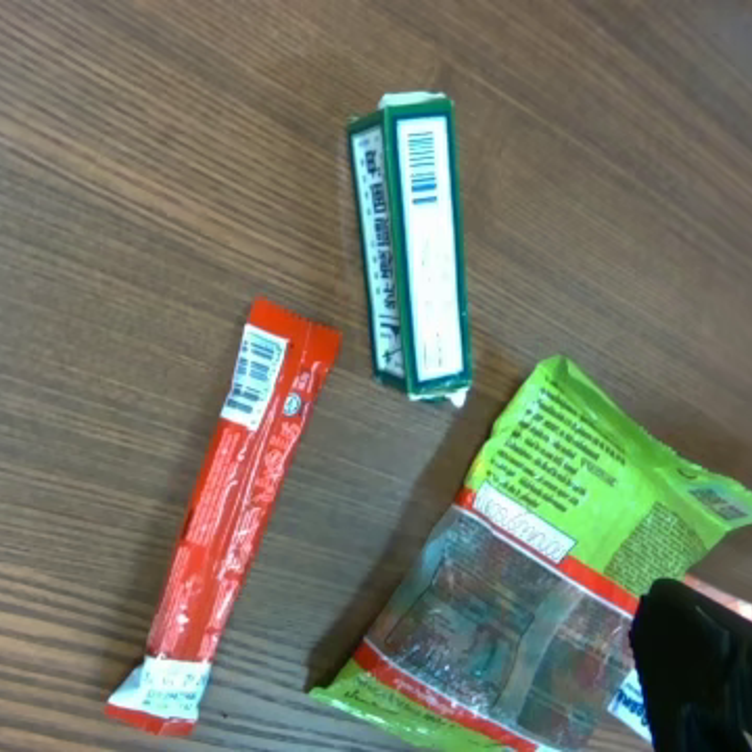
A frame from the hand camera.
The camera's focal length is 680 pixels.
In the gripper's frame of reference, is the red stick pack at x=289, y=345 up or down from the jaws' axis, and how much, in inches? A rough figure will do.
down by 1
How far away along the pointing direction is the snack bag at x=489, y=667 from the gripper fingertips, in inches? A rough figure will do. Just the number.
5
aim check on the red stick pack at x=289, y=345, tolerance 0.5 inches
no
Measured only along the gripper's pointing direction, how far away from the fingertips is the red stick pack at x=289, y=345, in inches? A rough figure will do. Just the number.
6
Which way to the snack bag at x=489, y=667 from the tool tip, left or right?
right
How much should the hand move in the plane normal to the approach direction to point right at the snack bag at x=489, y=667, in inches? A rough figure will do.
right by 3 and down by 6
